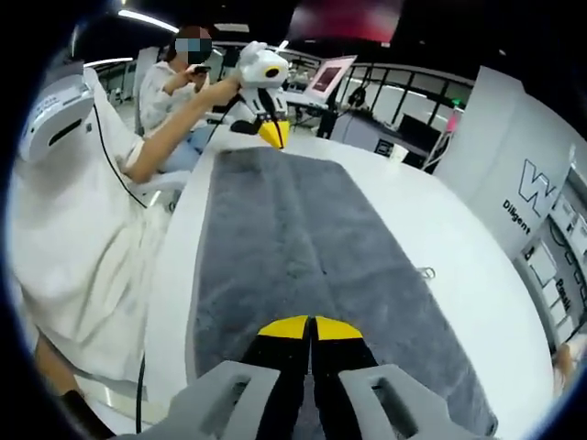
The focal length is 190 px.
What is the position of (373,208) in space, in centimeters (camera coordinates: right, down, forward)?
(14.0, -4.1, 37.9)

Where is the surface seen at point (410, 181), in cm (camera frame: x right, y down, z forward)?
(39.9, -17.7, 64.5)

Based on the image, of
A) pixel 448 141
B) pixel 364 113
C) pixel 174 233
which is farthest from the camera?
pixel 364 113

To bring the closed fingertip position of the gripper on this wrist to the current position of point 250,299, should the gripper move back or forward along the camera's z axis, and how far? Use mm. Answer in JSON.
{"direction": "forward", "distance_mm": 46}

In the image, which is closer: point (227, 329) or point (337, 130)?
point (227, 329)

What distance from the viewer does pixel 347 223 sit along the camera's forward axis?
31.3cm

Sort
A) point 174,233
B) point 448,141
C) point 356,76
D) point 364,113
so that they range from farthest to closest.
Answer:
point 356,76, point 364,113, point 448,141, point 174,233

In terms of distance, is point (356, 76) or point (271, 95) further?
point (356, 76)

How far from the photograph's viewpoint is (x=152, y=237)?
0.261 metres

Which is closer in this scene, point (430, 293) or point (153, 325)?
point (153, 325)

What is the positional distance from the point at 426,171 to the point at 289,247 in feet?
9.766

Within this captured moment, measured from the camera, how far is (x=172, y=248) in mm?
190

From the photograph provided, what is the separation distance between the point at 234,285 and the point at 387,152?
8.240 ft

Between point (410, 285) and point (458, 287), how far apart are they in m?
0.148

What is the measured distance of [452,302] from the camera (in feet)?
0.803

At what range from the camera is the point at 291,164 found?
0.420 metres

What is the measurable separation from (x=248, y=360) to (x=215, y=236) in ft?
0.610

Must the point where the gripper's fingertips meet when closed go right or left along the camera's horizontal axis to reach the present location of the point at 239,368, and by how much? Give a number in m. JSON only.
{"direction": "left", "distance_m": 0.035}

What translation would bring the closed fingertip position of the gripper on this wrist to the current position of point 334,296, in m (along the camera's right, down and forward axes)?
(0.021, 0.019, 0.076)

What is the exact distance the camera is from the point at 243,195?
291mm

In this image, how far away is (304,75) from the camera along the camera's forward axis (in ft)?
10.728

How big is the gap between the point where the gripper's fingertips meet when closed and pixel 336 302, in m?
0.077

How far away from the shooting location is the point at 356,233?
30.0 centimetres

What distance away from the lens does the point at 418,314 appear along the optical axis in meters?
0.209

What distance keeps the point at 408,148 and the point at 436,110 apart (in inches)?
73.27

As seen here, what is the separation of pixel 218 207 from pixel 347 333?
239mm

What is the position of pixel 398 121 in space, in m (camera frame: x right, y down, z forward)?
(2.195, -2.525, 3.682)
